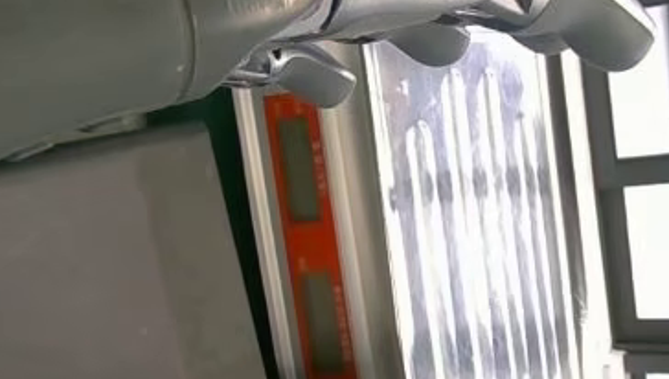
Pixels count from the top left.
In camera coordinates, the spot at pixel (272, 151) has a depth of 41.4 centimeters.
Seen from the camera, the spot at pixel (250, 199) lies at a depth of 41.3 centimeters.
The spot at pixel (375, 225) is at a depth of 39.6 centimeters.
